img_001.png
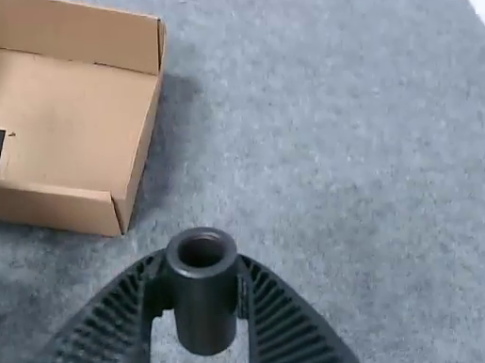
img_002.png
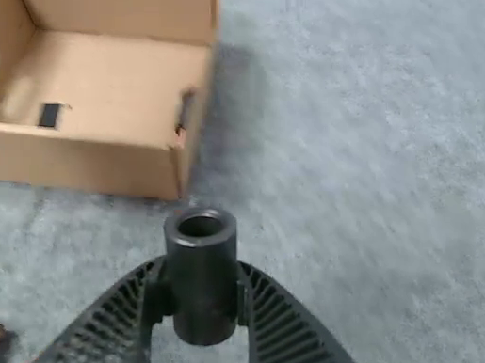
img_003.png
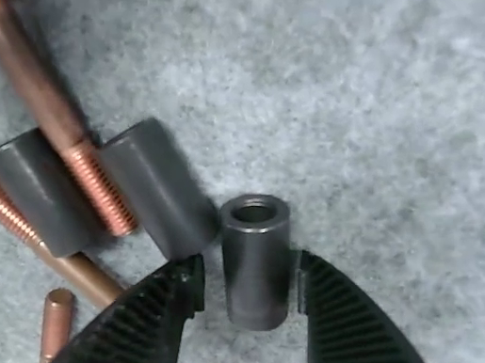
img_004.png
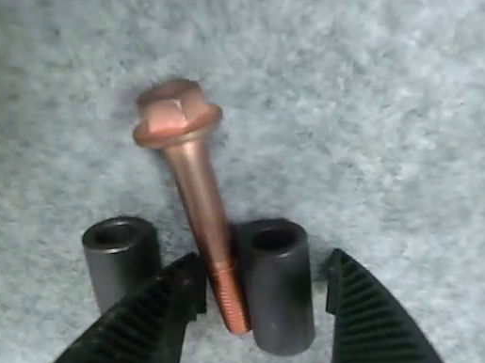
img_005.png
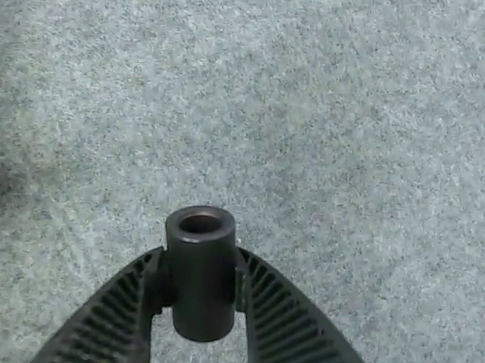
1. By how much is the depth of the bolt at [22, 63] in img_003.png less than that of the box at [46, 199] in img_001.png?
19.5 cm
